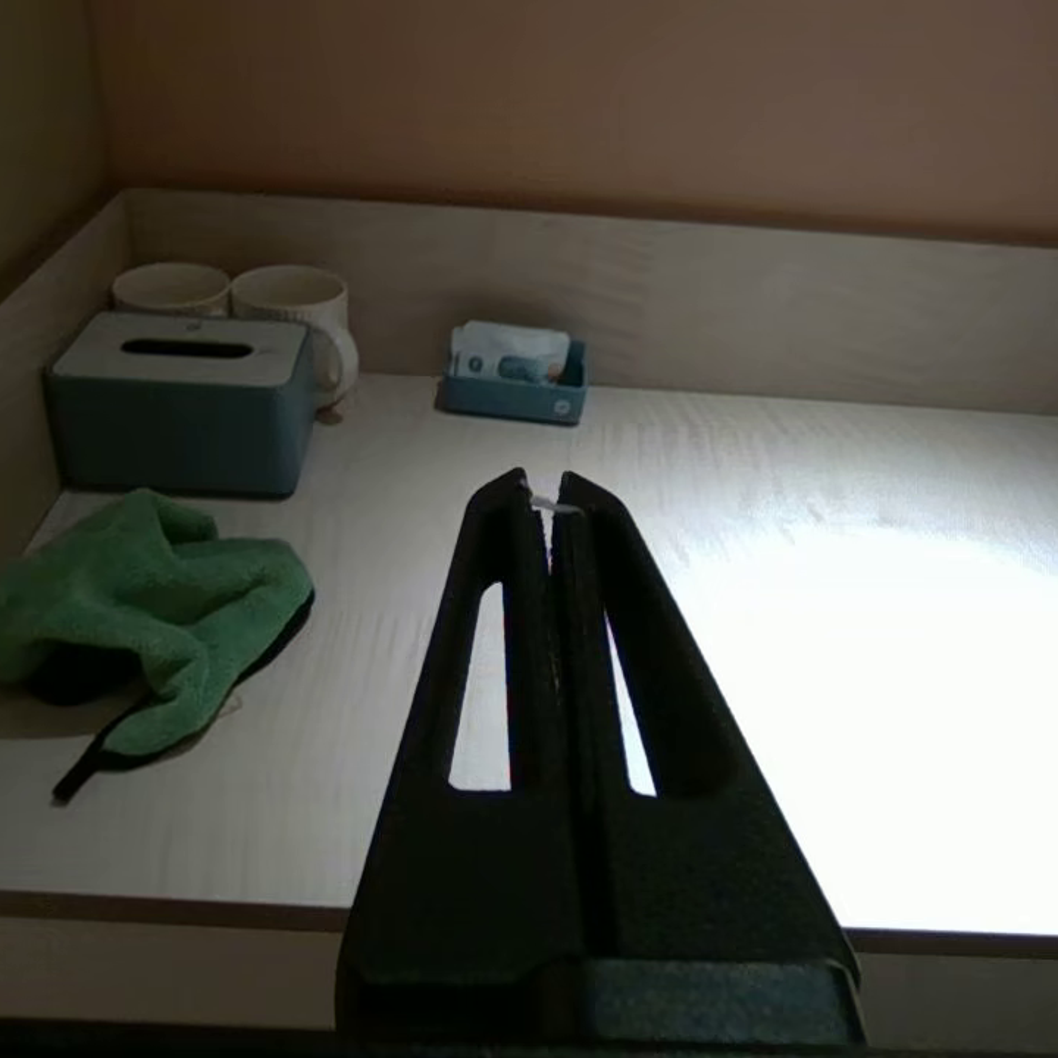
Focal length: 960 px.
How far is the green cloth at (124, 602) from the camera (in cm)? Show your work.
Real size ≈ 12.0 cm
Opposite edges: (38, 549), (241, 675)
Apparent size = sqrt((241 - 38)^2 + (675 - 549)^2) = 239 px
Distance = focal length * real size / apparent size = 960 * 12.0 / 239 = 48.2 cm
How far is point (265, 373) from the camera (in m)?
0.63
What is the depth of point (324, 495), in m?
0.68
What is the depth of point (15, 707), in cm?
49.6
